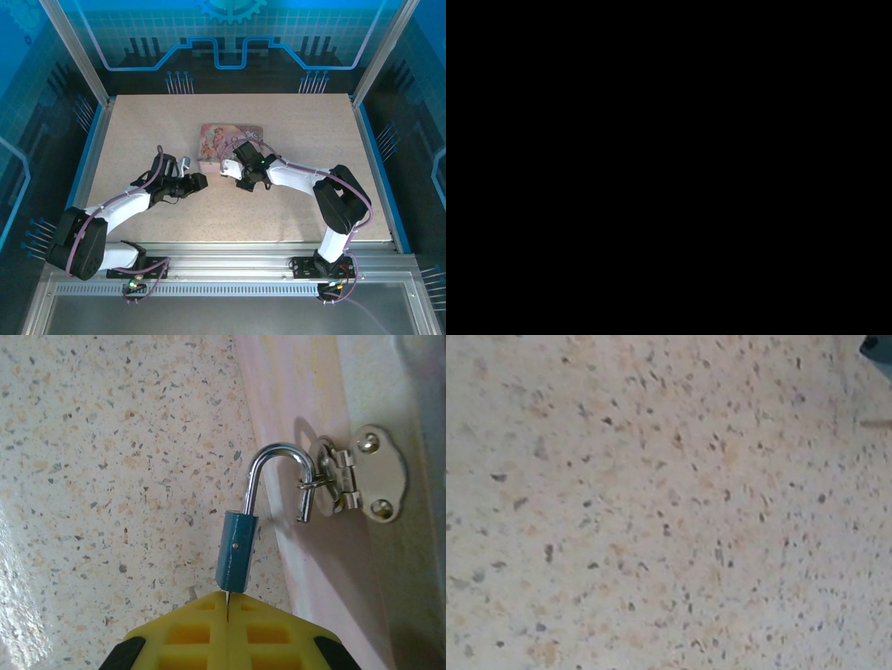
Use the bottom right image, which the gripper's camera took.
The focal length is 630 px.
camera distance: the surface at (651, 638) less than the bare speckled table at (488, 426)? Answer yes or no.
No
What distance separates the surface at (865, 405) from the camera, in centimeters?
Roughly 23.0 centimeters
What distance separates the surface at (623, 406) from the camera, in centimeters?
Roughly 16.6 centimeters
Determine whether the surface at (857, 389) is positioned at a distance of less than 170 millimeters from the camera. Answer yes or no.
No
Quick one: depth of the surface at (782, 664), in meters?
Roughly 0.213 meters
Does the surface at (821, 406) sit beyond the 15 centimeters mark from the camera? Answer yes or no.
Yes
